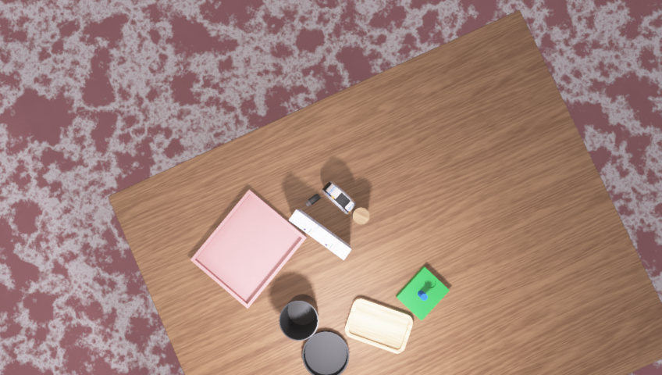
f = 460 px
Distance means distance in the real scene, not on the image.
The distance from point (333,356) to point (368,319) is 124 mm.
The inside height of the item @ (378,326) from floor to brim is 11 mm.
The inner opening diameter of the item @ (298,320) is 84 mm.
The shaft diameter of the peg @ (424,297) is 16 mm.
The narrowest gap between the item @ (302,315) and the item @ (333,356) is 23 mm.
